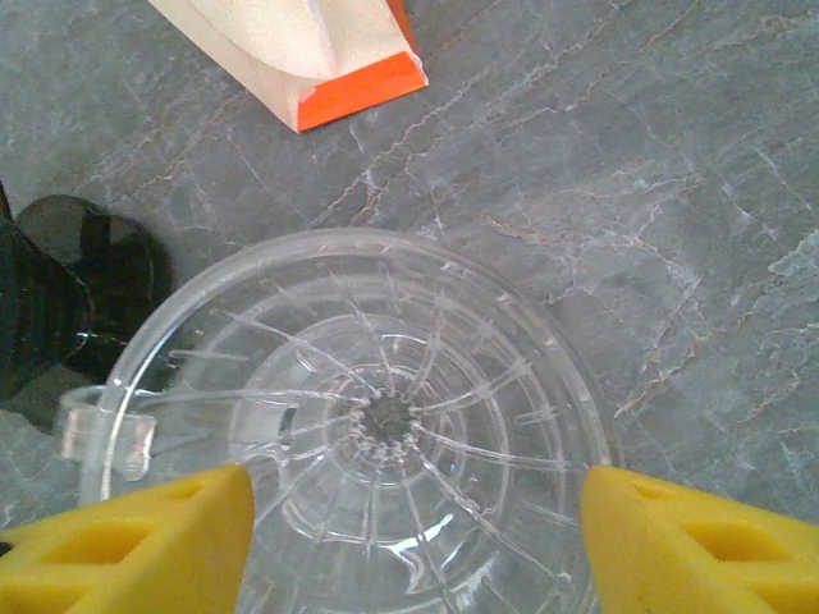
Operator: If you swept your eyes down from the top edge of the picture, which of the filter pack at x=301, y=58 or the dark green dripper at x=58, y=307 would you come to first?
Robot: the filter pack
Operator: Sweeping your gaze from the left side of the picture, which of the filter pack at x=301, y=58 or the dark green dripper at x=58, y=307 would you notice earlier?
Robot: the dark green dripper
Operator: If I'm looking into the lens and want the filter pack at x=301, y=58 moved next to the dark green dripper at x=58, y=307, do I move it to my right or left?
Robot: right
